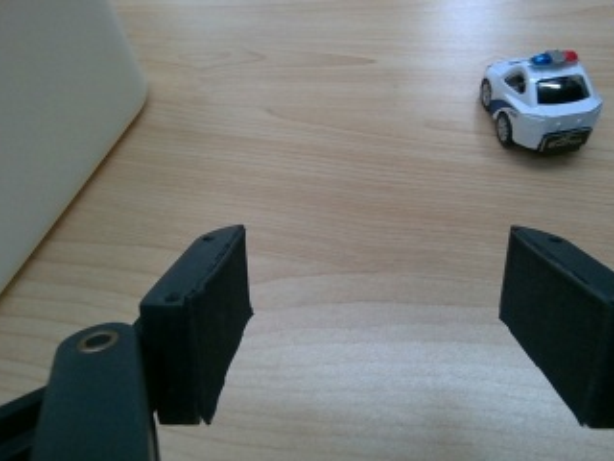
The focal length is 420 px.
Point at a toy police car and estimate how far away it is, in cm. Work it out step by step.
Pixel: (542, 100)
Opposite edges: (531, 58), (552, 150)
Size in the image = √((552 - 531)² + (150 - 58)²) = 94 px
Real size ≈ 4.2 cm
Depth = focal length · real size / size in the image = 420 · 4.2 / 94 = 18.8 cm
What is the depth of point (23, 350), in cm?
16.9
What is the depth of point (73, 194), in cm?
20.8
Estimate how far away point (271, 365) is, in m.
0.158
